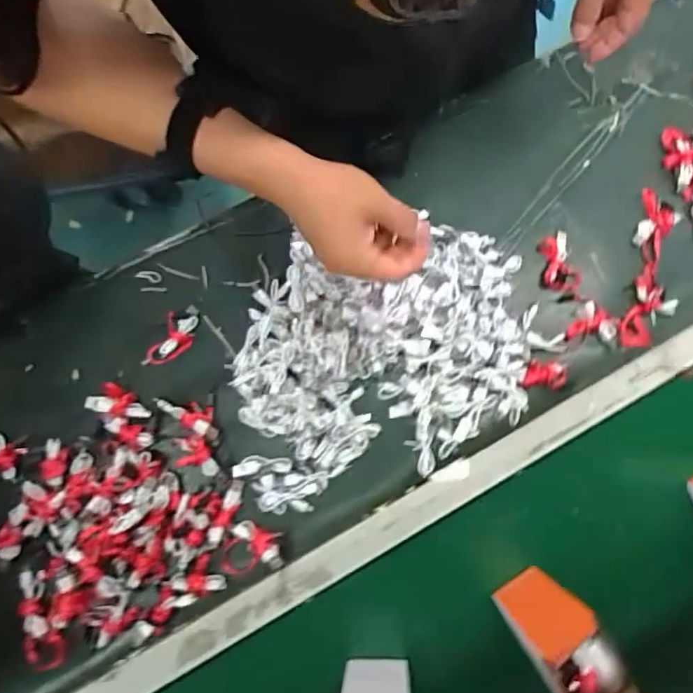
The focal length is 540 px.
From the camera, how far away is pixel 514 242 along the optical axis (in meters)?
0.670

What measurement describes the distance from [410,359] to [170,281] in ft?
1.012

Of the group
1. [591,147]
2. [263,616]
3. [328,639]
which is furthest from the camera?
[328,639]

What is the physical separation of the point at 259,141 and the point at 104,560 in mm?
470

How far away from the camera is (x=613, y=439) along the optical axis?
0.740m

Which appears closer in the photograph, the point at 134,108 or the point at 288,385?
the point at 134,108

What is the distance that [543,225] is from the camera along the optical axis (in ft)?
2.201

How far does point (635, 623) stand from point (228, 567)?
0.475m

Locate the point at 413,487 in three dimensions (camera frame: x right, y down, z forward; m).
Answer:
(0.078, 0.159, 0.618)

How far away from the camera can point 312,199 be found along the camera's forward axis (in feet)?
1.421

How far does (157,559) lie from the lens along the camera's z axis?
24.13 inches

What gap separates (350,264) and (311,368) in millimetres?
178

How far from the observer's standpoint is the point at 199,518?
24.45 inches

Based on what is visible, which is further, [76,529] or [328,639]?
[328,639]

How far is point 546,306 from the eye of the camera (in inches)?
26.06

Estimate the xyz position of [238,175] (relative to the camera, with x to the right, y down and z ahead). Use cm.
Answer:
(-8.4, -13.5, 43.2)

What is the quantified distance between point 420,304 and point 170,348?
0.973 feet

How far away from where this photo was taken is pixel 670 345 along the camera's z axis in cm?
64.6

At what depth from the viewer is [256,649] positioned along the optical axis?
0.739 metres

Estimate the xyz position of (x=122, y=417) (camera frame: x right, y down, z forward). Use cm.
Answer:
(-25.2, 8.0, 64.6)

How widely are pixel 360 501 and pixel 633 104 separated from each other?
0.622 m

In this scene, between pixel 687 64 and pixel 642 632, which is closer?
pixel 642 632

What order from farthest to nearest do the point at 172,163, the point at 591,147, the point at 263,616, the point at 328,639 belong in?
the point at 328,639, the point at 591,147, the point at 263,616, the point at 172,163
